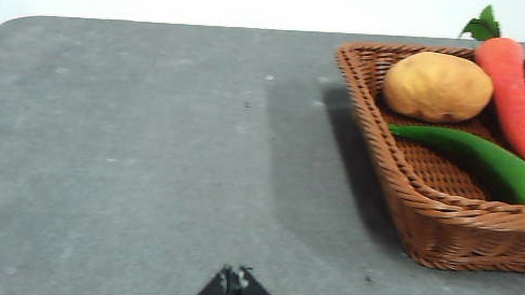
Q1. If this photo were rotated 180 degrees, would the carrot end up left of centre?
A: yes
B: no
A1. A

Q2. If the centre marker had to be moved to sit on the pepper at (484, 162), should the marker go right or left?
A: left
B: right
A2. B

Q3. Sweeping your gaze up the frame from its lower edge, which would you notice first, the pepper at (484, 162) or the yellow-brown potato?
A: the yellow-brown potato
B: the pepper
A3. B

